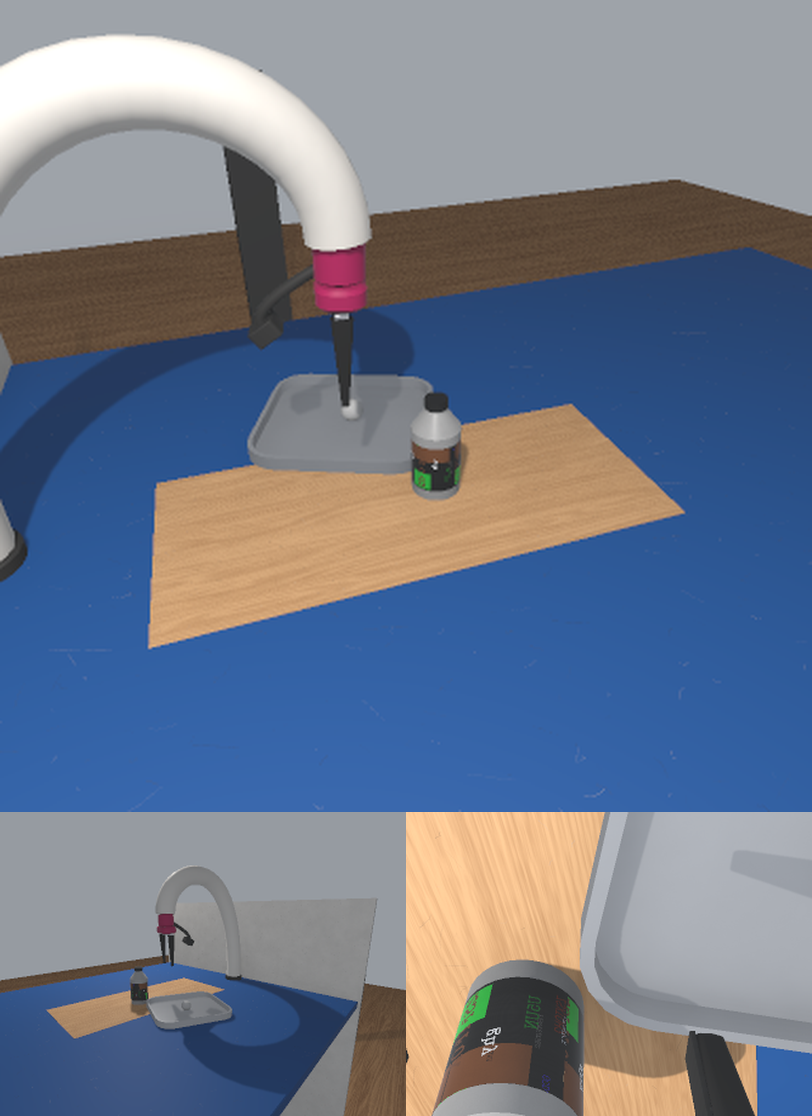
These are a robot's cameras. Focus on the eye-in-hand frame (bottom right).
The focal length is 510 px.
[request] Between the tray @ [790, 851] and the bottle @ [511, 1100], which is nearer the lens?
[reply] The bottle, I think.
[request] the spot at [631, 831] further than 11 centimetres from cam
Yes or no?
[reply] Yes.
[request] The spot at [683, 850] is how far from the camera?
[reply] I'd say 23.3 centimetres.
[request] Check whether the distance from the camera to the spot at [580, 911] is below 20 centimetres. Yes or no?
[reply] No.
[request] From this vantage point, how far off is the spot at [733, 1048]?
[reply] Roughly 31.6 centimetres.
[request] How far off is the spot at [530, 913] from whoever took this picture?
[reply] Maybe 25.3 centimetres.
